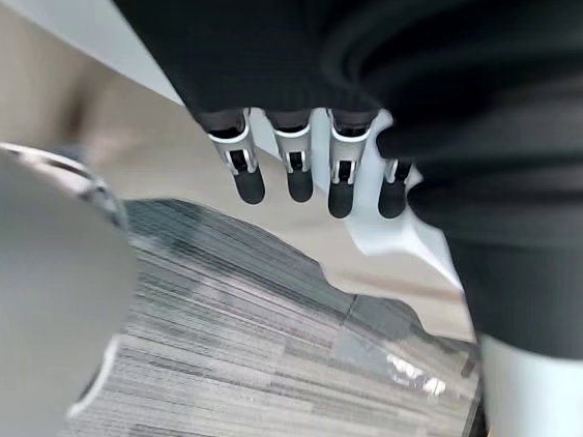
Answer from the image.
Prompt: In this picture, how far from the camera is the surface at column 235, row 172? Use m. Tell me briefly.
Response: In camera coordinates, the surface at column 235, row 172 has a depth of 0.148m.

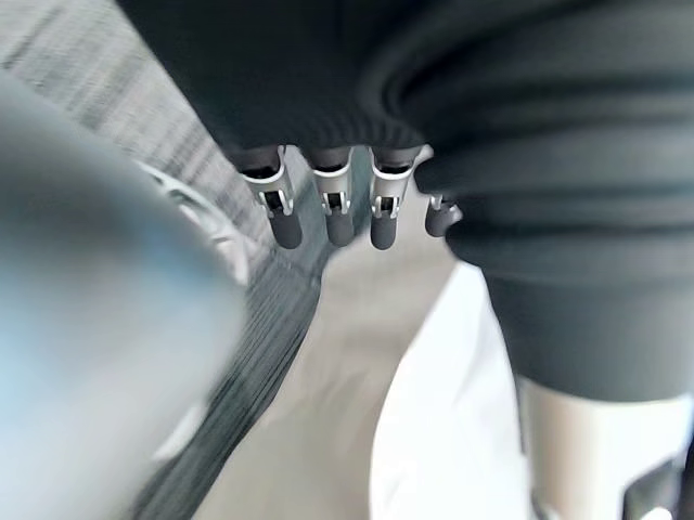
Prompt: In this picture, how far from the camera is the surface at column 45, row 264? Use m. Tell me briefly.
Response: In camera coordinates, the surface at column 45, row 264 has a depth of 0.136m.

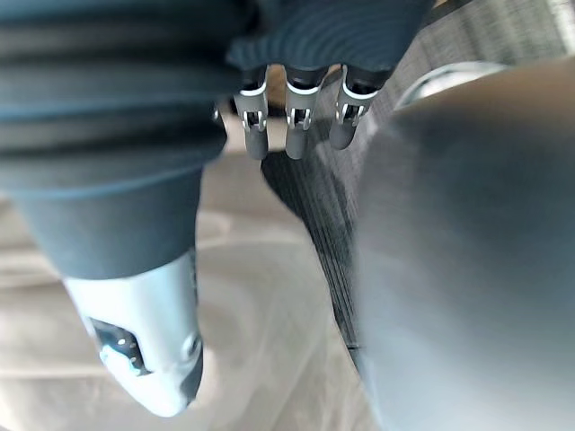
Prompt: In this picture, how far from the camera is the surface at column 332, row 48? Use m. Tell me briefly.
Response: In camera coordinates, the surface at column 332, row 48 has a depth of 0.066m.

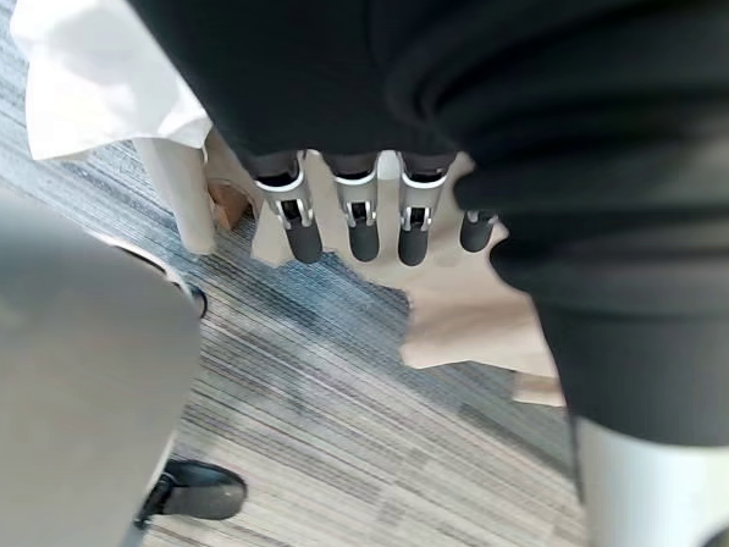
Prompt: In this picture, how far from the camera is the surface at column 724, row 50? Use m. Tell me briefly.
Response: In camera coordinates, the surface at column 724, row 50 has a depth of 0.042m.

